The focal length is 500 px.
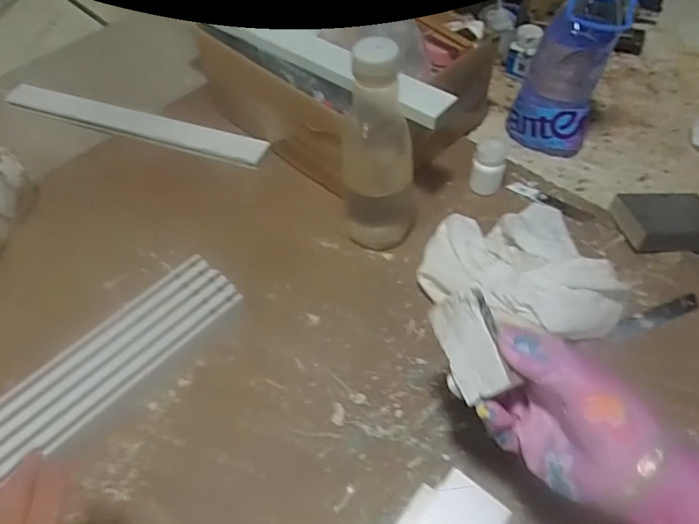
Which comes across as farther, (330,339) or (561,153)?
(561,153)

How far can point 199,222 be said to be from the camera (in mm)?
618

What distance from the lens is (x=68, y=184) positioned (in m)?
0.656

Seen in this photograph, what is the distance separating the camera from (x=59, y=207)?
63.3 cm

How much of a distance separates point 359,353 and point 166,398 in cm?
18.9

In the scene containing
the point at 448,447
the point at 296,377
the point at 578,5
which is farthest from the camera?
the point at 578,5

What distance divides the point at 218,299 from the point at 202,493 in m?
0.176

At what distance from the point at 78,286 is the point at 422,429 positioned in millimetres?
405

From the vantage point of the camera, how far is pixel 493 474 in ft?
1.388

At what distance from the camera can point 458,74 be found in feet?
1.906

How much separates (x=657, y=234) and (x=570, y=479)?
335 millimetres

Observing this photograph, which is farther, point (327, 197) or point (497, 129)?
point (497, 129)

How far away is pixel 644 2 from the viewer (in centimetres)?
89.2

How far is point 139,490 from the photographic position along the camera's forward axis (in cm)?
43.3

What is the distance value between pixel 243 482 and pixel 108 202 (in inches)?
15.61

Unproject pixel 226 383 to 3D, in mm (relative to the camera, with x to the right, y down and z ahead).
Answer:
(-119, 118, 489)

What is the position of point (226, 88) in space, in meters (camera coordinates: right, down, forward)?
(-0.164, -0.232, 0.674)

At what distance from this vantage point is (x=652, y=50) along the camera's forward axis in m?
0.819

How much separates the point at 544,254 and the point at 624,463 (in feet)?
0.869

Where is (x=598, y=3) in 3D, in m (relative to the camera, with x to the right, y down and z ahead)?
(0.265, -0.274, 0.536)

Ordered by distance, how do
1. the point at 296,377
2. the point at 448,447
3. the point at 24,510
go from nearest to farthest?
the point at 24,510, the point at 448,447, the point at 296,377

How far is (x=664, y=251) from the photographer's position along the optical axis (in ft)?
1.790

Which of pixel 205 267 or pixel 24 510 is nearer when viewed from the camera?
pixel 24 510
